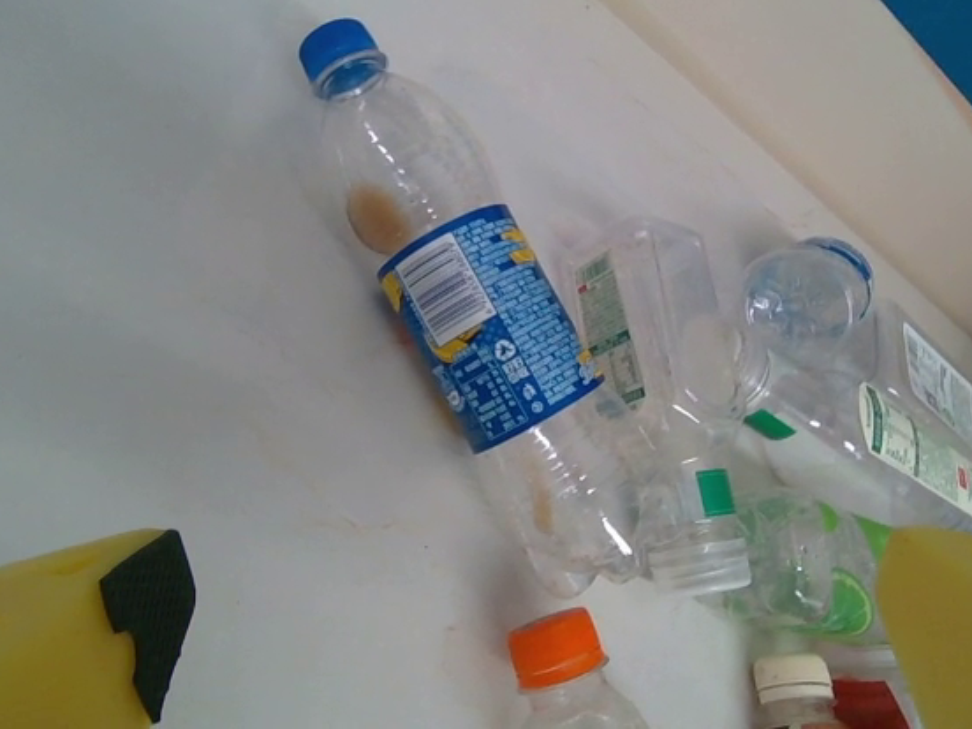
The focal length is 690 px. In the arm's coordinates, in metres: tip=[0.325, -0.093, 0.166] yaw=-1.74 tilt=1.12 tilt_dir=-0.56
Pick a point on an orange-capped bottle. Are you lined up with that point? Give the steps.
Orange-capped bottle: pixel (560, 652)
Going straight down, the gripper lands at: (206, 642)
Error right in the image ~ 0.099 m
Error up in the image ~ 0.000 m
Image right, in the arm's axes = (cos(yaw), sin(yaw)) = (cos(-1.74), sin(-1.74)) = (-0.168, -0.986)
Image up, in the arm's axes = (-sin(yaw), cos(yaw)) = (0.986, -0.168)
Move = error right * image right + error up * image up = 0.099 * (-0.168, -0.986) + 0.000 * (0.986, -0.168) = (-0.017, -0.098) m
New position = tip + move = (0.325, -0.093) + (-0.017, -0.098) = (0.308, -0.191) m
Distance to move = sqrt((-0.017)**2 + (-0.098)**2) = 0.099 m
Lined up (within 0.02 m)? 0.099 >= 0.02, so no
